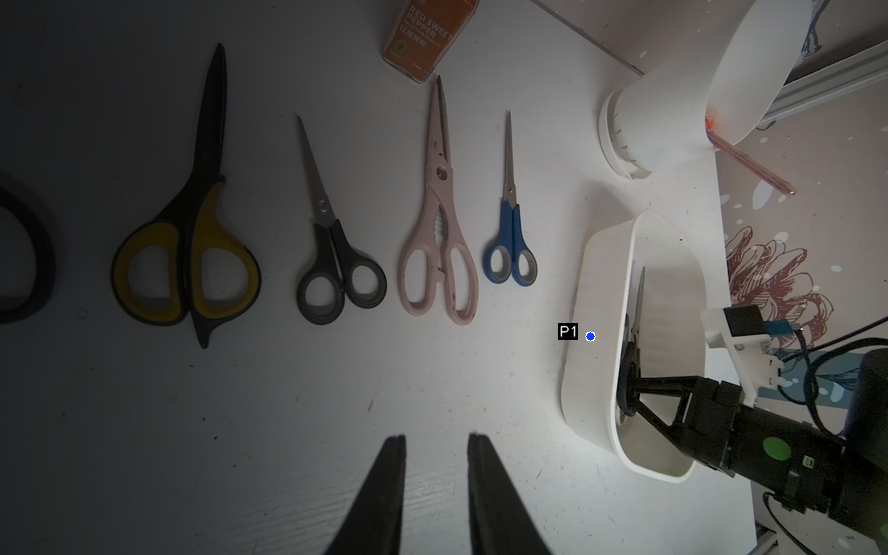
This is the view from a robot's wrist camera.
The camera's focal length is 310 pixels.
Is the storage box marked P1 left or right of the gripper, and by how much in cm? 15.3 centimetres to the right
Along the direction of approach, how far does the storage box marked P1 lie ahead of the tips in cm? 18.8 centimetres
